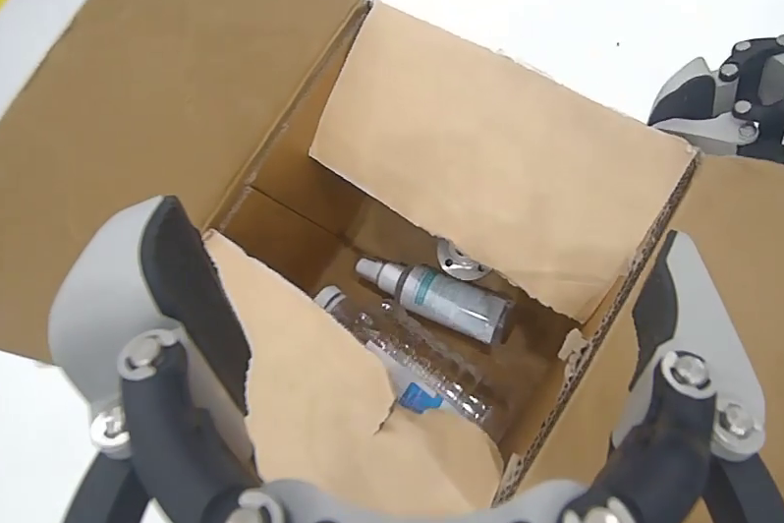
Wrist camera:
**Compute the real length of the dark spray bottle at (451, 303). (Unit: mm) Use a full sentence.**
The length of the dark spray bottle at (451, 303) is about 141 mm.

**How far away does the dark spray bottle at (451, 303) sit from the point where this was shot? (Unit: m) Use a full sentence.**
Measured from the camera, the dark spray bottle at (451, 303) is 0.380 m away.

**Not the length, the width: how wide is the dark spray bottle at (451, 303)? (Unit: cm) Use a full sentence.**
The width across the dark spray bottle at (451, 303) works out to 4.1 cm.

